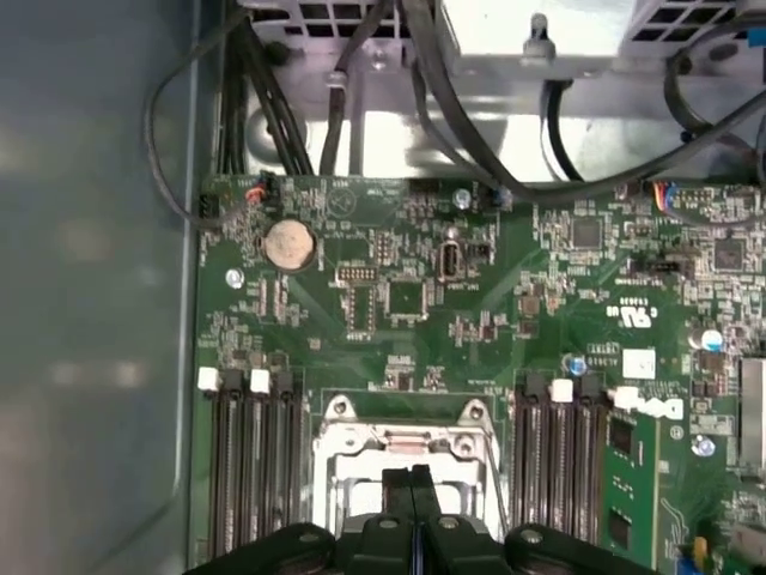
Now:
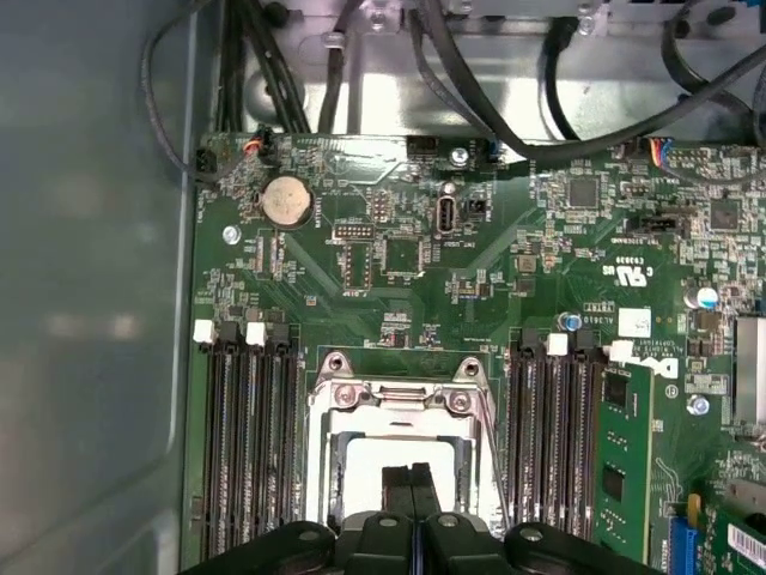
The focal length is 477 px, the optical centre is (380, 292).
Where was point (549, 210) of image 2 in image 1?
[553, 251]
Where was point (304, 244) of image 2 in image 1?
[307, 287]
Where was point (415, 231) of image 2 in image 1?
[419, 274]
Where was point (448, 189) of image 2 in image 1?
[451, 234]
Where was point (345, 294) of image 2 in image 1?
[349, 337]
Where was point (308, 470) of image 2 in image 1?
[314, 513]
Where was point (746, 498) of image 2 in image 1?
[753, 549]
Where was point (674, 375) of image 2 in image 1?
[679, 416]
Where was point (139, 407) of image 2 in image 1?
[144, 459]
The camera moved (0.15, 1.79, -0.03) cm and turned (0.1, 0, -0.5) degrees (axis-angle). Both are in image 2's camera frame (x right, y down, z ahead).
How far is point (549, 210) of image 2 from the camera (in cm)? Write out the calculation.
Match in image 1: (553, 251)
Lens distortion: small
Without the rotation = (553, 251) rotated by (-0.1, 0, 0.5) degrees = (553, 253)
Disparity in y = 253 - 210 = 43 px
Pixels from centre = 253 - 292 = -39 px
Depth = (focal length · move down - pixels from centre · move ahead) / disparity = (477 · 1.79 - (-39) · (-0.03)) / 43 = (853.83 - 1.17) / 43 = 852.66 / 43 = 19.8 cm
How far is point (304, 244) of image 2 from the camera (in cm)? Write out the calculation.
Match in image 1: (307, 287)
Lens distortion: small
Without the rotation = (307, 287) rotated by (-0.1, 0, 0.5) degrees = (307, 287)
Disparity in y = 287 - 244 = 43 px
Pixels from centre = 287 - 292 = -5 px
Depth = (focal length · move down - pixels from centre · move ahead) / disparity = (477 · 1.79 - (-5) · (-0.03)) / 43 = (853.83 - 0.15) / 43 = 853.68 / 43 = 19.9 cm
